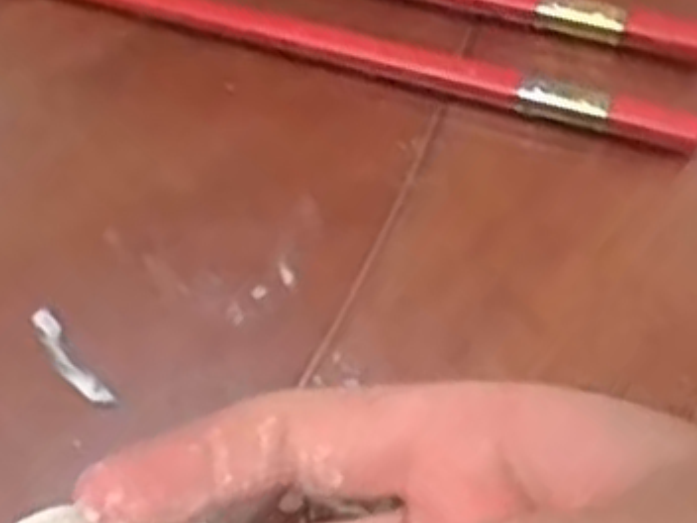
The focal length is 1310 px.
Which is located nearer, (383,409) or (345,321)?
(383,409)

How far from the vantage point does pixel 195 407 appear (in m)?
0.266

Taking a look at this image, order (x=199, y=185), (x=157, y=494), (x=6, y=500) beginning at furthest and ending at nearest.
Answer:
(x=199, y=185)
(x=6, y=500)
(x=157, y=494)

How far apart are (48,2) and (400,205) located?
9.7cm

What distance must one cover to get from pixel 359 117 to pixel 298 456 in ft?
0.319

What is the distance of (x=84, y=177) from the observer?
0.287 m

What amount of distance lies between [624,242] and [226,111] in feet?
0.305

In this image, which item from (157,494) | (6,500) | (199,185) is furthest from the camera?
(199,185)

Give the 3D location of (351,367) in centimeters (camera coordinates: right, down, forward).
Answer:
(0.1, 2.2, 26.9)

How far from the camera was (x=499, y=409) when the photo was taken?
0.697 feet

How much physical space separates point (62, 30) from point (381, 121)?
3.08 inches

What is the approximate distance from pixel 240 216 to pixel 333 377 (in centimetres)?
4.2

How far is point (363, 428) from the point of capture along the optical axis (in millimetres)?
218

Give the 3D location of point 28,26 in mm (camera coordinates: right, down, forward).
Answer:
(-75, -55, 301)

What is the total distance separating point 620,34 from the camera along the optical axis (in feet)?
0.968

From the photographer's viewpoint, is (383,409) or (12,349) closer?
(383,409)

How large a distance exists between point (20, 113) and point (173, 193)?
41mm

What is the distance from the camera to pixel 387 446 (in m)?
0.217

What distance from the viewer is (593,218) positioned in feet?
0.944

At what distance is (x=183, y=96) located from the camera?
0.972 feet

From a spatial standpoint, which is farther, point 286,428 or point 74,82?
point 74,82

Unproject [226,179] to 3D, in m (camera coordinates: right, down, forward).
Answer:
(-0.027, -0.018, 0.288)

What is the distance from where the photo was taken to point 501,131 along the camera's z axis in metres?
0.291
